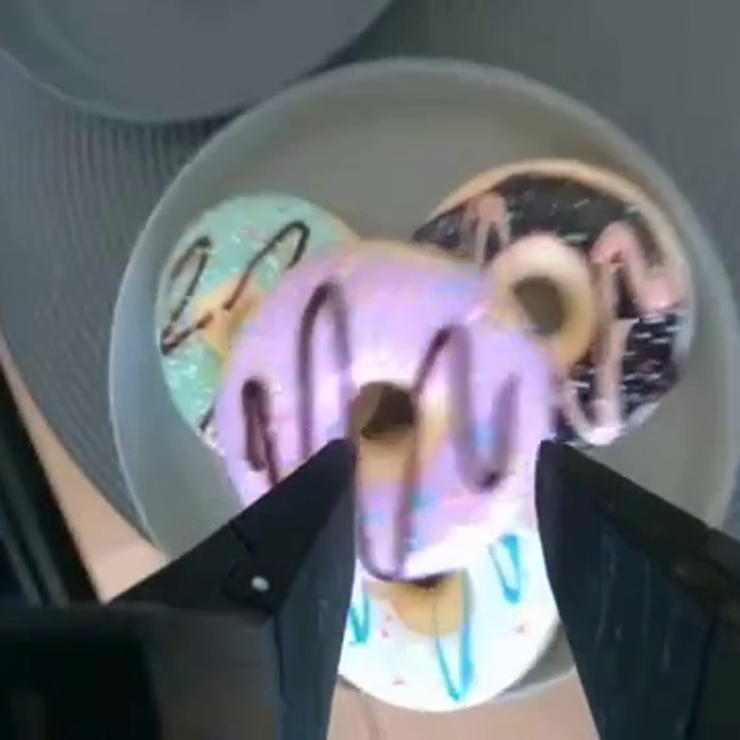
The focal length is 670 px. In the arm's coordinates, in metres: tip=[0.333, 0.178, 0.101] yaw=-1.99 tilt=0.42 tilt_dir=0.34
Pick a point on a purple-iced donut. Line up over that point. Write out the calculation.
Purple-iced donut: at (393, 401)
Where the gripper would land: (500, 437)
Error right in the image ~ -0.024 m
Error up in the image ~ 0.009 m
Image right, in the arm's axes = (cos(yaw), sin(yaw)) = (cos(-1.99), sin(-1.99)) = (-0.407, -0.913)
Image up, in the arm's axes = (-sin(yaw), cos(yaw)) = (0.913, -0.407)
Move = error right * image right + error up * image up = -0.024 * (-0.407, -0.913) + 0.009 * (0.913, -0.407) = (0.018, 0.018) m
Goal = tip + move = (0.333, 0.178) + (0.018, 0.018) = (0.351, 0.196) m
Length of the move = sqrt(0.018**2 + 0.018**2) = 0.025 m
Lined up before moving (within 0.02 m)? 0.025 >= 0.02, so no
